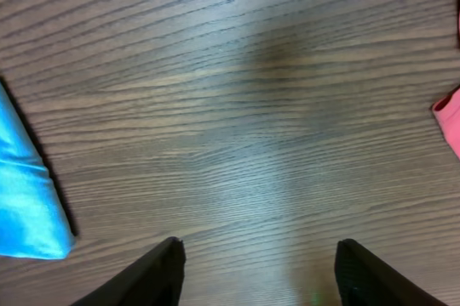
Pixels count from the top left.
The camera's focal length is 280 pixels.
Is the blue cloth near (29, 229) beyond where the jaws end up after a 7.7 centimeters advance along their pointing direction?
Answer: Yes
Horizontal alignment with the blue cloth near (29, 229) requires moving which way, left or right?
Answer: Left
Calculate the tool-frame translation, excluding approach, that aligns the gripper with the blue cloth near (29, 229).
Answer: Left by 23.0 centimeters, down by 11.2 centimeters
